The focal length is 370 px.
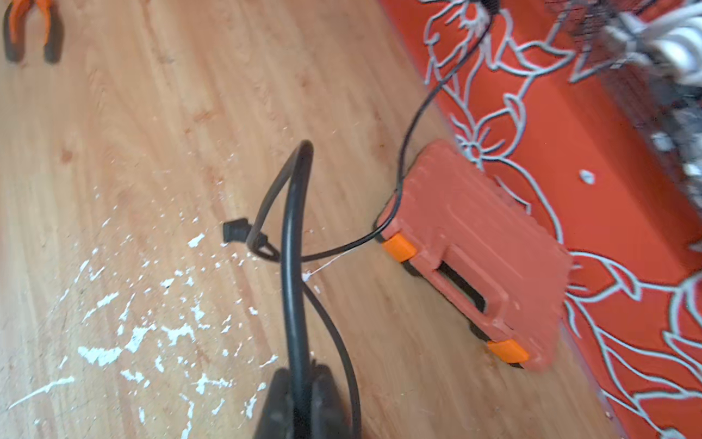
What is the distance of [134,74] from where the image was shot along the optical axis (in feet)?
1.48

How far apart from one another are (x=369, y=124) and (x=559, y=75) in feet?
0.92

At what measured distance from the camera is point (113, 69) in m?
0.44

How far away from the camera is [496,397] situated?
1.751ft

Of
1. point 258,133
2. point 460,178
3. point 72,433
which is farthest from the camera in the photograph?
point 460,178

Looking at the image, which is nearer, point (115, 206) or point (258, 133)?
point (115, 206)

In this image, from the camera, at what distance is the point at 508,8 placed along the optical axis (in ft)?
1.90

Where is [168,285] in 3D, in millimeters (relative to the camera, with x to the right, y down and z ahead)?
(-203, 67, 391)

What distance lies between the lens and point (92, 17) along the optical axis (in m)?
0.45

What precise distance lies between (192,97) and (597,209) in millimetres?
594

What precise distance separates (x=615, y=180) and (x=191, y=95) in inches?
23.38

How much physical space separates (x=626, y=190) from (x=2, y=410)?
73.3 cm

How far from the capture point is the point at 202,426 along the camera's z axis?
36.6cm

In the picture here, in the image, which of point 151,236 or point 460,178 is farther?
point 460,178

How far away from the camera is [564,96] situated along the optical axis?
55.9 cm

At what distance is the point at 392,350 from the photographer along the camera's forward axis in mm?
487

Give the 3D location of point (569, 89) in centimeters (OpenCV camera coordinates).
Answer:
(30.6, -17.6, 55.0)

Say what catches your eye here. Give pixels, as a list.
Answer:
- black cord (288,256)
